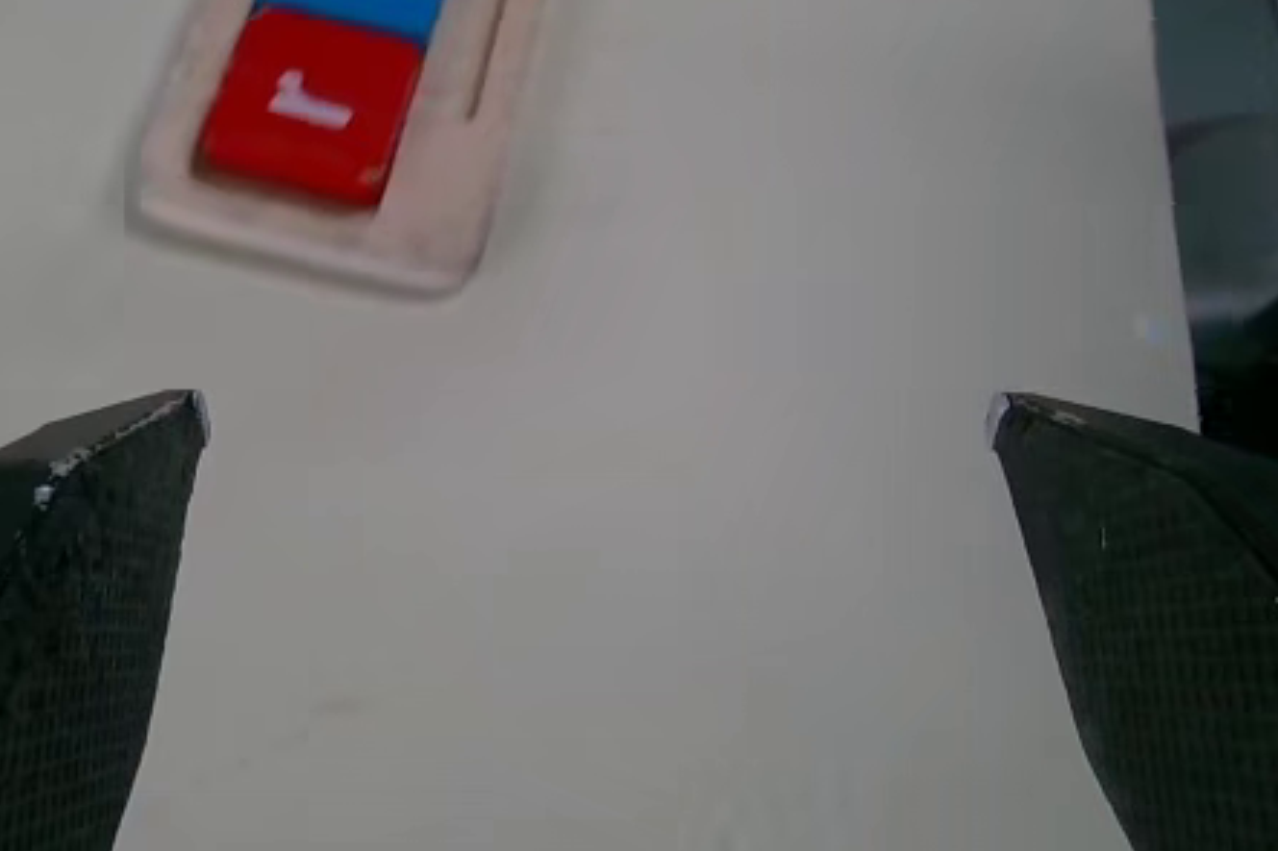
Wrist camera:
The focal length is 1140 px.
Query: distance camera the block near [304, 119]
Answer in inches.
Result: 7.5
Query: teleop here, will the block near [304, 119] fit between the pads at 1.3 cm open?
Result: no
